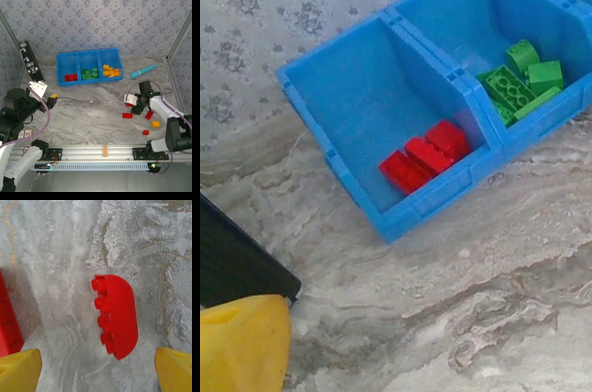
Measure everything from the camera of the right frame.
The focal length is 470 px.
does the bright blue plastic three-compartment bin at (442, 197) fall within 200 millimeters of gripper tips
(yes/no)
No.

